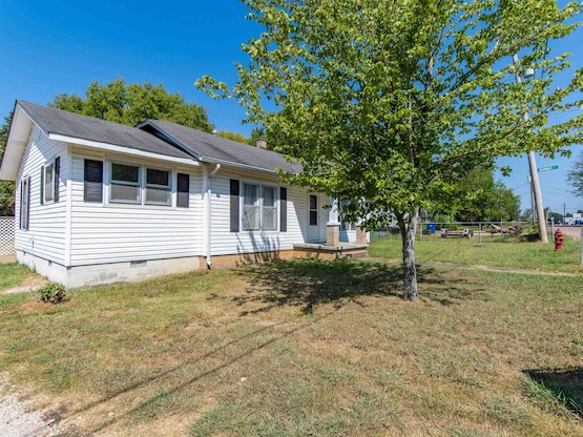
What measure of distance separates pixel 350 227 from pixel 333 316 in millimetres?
10456

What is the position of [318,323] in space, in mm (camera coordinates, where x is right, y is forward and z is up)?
(393, 4642, -1498)

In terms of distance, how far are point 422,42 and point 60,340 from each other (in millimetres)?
6326

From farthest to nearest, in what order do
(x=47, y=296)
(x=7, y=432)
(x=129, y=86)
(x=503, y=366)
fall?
1. (x=129, y=86)
2. (x=47, y=296)
3. (x=503, y=366)
4. (x=7, y=432)

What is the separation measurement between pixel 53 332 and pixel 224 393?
3069mm

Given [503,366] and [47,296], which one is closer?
[503,366]

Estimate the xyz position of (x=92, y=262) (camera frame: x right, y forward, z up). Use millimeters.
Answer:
(-4337, 7098, -953)

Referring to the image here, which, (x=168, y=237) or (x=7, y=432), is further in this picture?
(x=168, y=237)

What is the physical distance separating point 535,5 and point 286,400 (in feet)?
18.5

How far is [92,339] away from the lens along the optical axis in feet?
13.5

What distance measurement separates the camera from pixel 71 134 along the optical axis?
21.3 feet

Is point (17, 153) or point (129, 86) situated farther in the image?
point (129, 86)

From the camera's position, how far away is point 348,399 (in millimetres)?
2696

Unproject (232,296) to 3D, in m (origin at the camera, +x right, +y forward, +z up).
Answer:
(-1.13, 6.26, -1.51)

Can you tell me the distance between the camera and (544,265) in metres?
9.05

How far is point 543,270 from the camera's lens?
839 cm

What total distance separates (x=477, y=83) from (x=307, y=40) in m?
2.69

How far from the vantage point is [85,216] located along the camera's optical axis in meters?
6.96

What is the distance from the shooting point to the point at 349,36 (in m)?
4.70

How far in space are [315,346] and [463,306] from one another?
3005mm

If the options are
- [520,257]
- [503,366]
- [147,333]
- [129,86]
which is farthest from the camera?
[129,86]

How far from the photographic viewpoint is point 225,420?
96.0 inches

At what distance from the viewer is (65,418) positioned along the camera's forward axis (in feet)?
8.28
